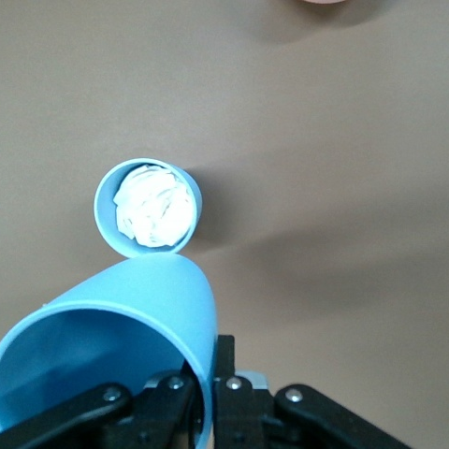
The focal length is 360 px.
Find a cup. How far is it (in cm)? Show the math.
Position in the image: (139, 318)
Endpoints: (4, 336), (214, 353)
Apparent size = √((214 - 4)² + (353 - 336)²) = 211 px
Real size ≈ 7.3 cm
Distance from the camera = focal length × real size / apparent size = 360 × 7.3 / 211 = 12.5 cm
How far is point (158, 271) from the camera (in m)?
0.168
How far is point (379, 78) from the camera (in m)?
0.350
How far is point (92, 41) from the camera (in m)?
0.353
